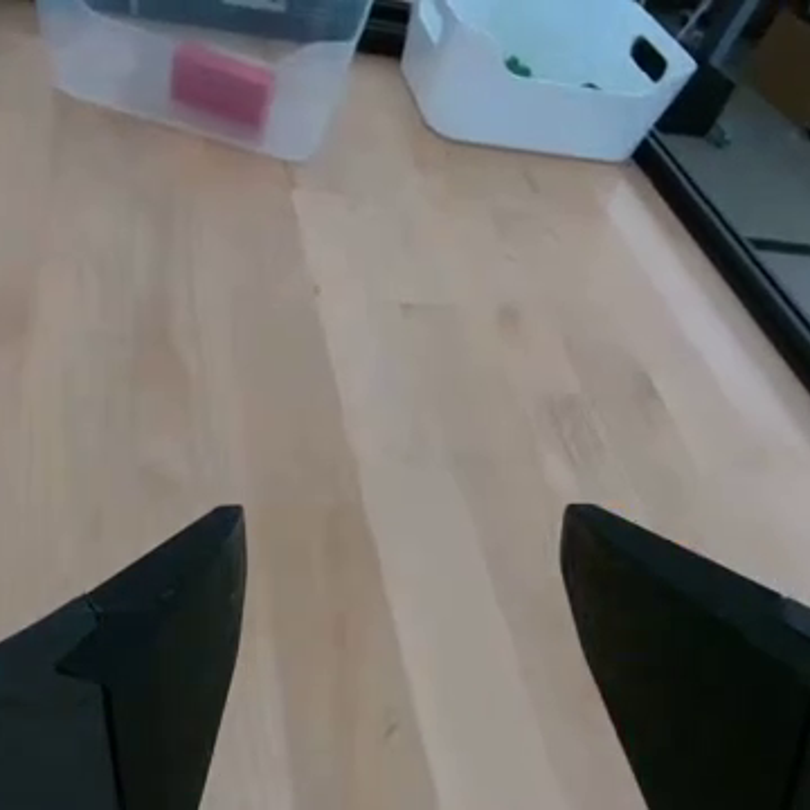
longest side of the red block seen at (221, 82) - 6 centimeters
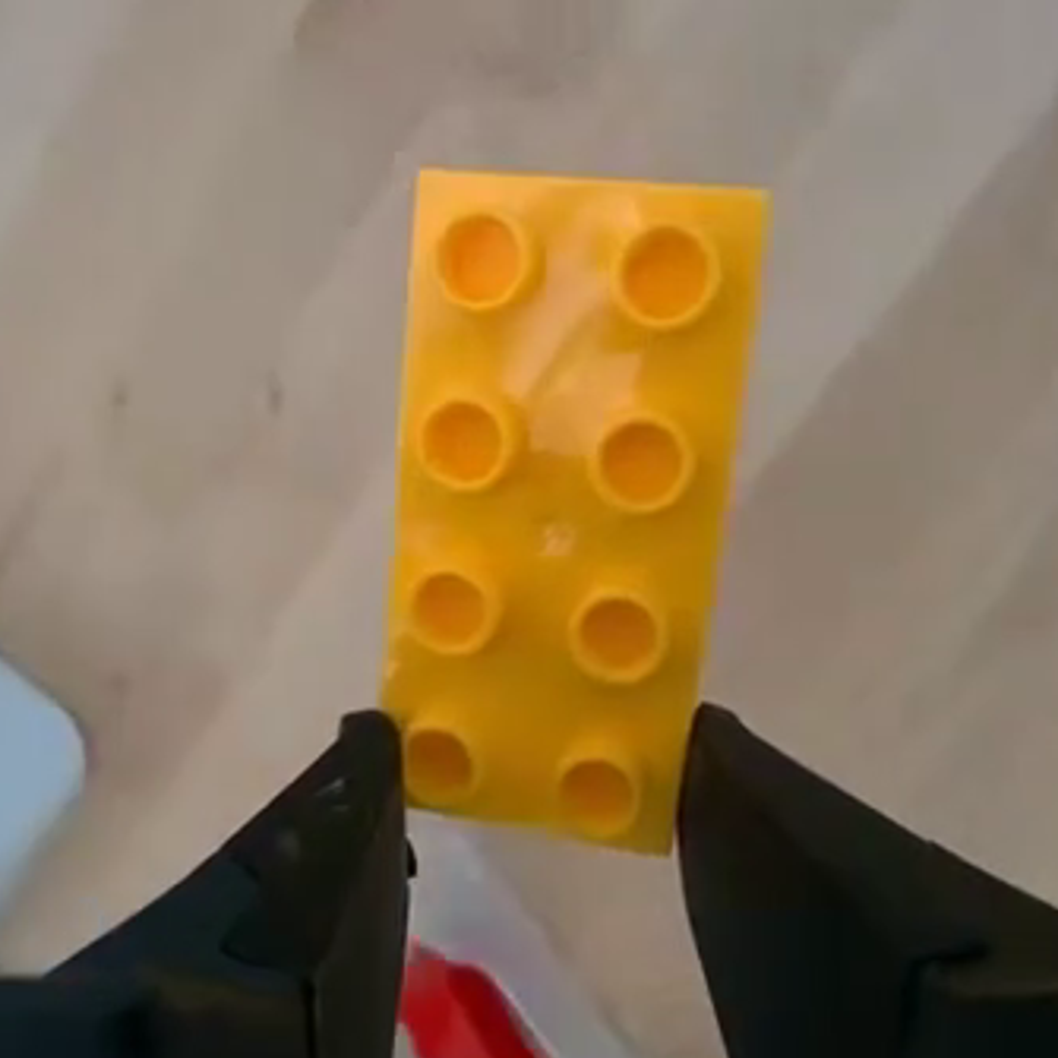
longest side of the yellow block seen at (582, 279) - 6 centimeters
